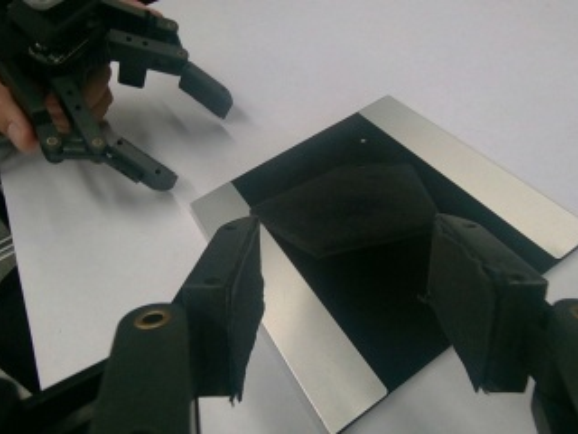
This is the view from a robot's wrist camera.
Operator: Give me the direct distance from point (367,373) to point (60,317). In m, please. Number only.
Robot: 0.166
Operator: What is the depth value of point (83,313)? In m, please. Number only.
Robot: 0.218
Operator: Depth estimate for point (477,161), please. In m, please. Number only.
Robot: 0.228
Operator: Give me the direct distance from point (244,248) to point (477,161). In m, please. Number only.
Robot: 0.192
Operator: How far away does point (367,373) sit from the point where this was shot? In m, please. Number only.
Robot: 0.168
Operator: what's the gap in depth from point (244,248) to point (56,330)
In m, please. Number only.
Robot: 0.129
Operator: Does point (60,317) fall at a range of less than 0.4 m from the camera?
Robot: Yes
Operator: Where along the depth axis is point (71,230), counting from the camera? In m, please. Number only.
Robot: 0.261
